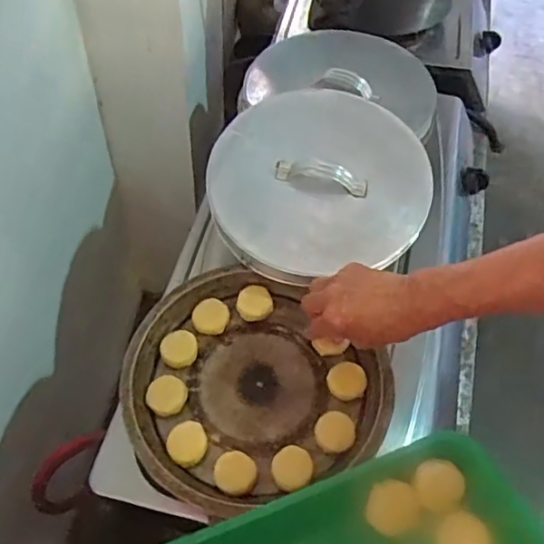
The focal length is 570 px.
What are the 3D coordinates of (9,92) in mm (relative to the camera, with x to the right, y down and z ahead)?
(-462, -315, 1007)

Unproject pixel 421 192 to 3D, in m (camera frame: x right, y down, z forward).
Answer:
(0.168, -0.089, 0.643)

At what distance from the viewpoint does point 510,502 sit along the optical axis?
421mm

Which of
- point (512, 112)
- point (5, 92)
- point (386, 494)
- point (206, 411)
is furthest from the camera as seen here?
point (512, 112)

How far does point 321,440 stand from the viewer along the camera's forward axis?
552 mm

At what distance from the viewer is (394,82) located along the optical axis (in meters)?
0.79

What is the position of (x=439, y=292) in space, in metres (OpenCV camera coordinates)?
(0.139, 0.017, 0.475)

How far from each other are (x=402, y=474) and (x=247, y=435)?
17.7 cm

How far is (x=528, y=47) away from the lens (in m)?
1.82

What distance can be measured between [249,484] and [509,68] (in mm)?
1667

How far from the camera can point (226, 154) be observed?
671mm

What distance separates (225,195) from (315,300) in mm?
172

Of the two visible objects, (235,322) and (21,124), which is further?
(21,124)

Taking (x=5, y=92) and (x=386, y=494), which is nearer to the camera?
(x=386, y=494)

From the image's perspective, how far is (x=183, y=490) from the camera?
0.51 meters

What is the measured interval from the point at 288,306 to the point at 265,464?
0.18m

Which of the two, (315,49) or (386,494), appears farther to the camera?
(315,49)

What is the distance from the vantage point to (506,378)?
127.9 centimetres

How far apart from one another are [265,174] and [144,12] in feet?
0.99

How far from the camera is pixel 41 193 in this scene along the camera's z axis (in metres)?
1.10

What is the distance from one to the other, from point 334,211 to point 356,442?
0.816 feet

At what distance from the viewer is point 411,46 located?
93.8 centimetres

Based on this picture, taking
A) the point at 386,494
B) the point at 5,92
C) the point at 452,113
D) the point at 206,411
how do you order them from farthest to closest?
the point at 5,92 > the point at 452,113 > the point at 206,411 > the point at 386,494
